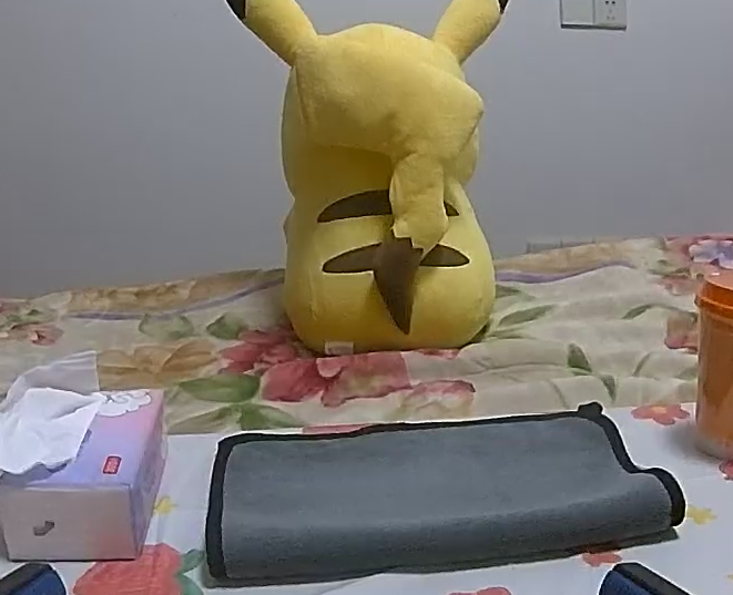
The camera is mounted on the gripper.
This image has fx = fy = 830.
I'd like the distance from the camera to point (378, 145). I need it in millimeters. ~839mm
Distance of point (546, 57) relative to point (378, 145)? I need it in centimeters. ~119.5cm
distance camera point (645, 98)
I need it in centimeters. ~193.2cm
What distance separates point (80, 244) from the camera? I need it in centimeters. ~185.0cm
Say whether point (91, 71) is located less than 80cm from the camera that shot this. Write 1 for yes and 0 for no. 0
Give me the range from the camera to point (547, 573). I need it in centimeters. ~46.7cm
